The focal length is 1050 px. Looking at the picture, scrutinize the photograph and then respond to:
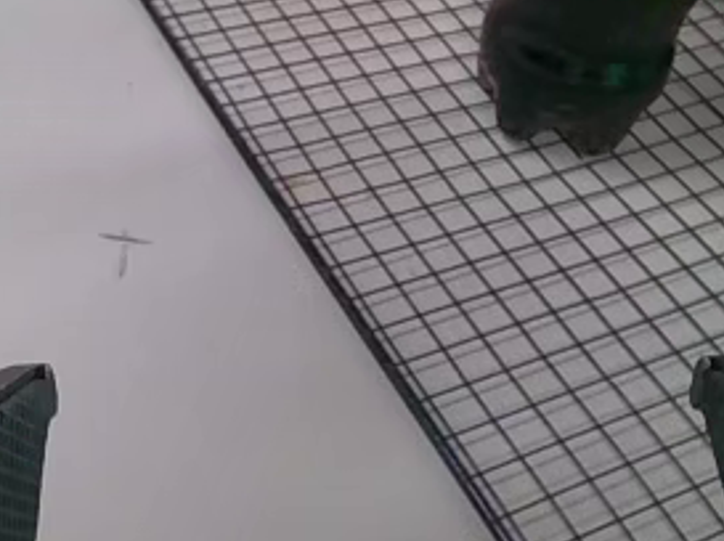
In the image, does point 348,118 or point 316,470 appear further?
point 348,118

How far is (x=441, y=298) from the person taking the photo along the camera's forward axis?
0.986 feet

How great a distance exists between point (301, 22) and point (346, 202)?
9.3cm

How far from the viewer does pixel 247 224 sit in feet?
1.013

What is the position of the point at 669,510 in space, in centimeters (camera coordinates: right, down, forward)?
(7.6, 6.0, 26.3)

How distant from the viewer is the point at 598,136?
349mm

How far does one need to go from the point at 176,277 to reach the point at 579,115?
14.0cm

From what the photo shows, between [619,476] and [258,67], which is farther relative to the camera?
[258,67]

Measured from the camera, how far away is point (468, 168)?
34.3 centimetres

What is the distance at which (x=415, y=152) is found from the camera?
0.344 m

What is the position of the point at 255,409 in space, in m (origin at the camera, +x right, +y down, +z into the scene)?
(-0.027, 0.035, 0.264)

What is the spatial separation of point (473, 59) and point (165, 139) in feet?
0.395

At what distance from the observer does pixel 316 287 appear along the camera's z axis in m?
0.295

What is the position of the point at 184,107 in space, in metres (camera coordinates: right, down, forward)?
(-0.058, -0.053, 0.340)

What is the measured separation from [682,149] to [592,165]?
0.036 metres

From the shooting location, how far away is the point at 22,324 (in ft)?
0.886

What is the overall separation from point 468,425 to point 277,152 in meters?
0.113

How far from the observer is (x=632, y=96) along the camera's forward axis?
339 mm

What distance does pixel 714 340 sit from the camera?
0.306 m

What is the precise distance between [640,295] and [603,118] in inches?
2.46

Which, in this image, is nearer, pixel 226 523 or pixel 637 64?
pixel 226 523
